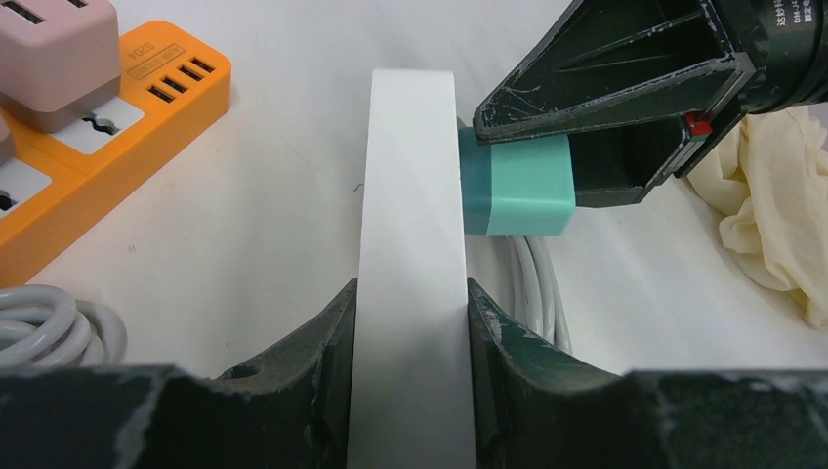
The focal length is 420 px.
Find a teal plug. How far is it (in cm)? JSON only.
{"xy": [516, 175], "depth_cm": 15.8}
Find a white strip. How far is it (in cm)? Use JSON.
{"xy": [412, 414], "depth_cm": 10.5}
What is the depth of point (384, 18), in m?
0.372
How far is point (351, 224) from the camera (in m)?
0.248
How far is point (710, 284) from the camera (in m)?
0.373
